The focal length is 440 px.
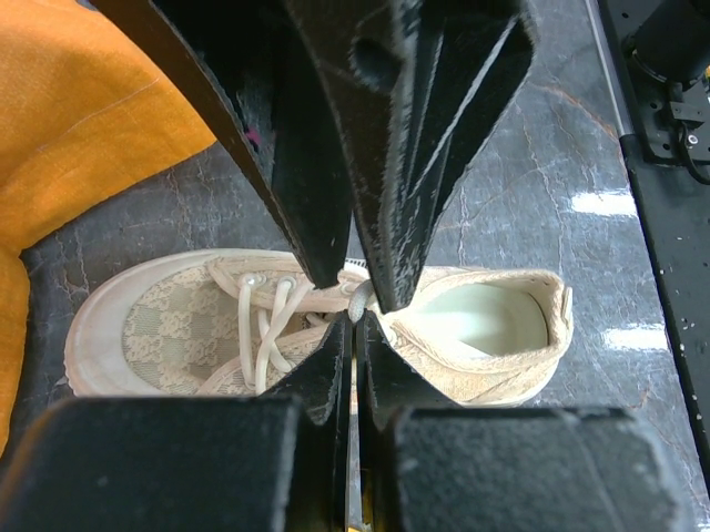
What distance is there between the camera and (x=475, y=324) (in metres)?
0.23

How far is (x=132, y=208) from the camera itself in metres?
0.27

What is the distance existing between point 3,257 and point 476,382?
0.24 m

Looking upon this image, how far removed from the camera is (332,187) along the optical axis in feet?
0.42

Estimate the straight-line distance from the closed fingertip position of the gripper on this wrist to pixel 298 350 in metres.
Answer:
0.05

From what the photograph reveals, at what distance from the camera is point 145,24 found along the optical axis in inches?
3.13

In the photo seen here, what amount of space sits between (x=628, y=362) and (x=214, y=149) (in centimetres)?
30.8

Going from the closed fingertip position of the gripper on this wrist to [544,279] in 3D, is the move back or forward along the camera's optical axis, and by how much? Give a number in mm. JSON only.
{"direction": "forward", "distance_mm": 53}

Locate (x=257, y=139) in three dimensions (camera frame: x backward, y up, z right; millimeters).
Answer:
(-100, 30, -24)

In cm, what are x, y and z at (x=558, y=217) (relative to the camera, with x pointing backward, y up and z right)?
(-31.2, 3.6, 14.2)

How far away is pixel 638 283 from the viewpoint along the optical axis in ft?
0.99

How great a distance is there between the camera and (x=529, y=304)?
0.23 metres

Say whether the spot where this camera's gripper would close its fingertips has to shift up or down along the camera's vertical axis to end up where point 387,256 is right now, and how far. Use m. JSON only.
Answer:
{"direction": "up", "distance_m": 0.021}

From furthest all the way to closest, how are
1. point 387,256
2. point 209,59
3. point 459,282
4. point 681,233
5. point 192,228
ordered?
1. point 681,233
2. point 192,228
3. point 459,282
4. point 387,256
5. point 209,59

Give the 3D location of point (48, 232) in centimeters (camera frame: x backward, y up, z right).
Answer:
(-24.0, 2.0, -17.5)

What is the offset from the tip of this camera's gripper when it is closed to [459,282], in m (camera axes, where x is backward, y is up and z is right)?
(-0.056, 0.012, 0.048)

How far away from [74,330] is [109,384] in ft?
0.10

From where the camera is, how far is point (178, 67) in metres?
0.09

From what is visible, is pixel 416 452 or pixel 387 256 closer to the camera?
pixel 416 452

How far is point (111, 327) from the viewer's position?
0.20 m

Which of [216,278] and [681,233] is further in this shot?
[681,233]

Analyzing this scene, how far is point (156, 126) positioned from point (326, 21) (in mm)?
217

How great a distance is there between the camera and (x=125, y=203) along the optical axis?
272 millimetres

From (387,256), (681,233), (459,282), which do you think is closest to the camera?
(387,256)

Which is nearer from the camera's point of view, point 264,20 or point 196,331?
point 264,20

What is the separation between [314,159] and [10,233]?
0.20 metres

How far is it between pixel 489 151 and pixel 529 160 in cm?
3.2
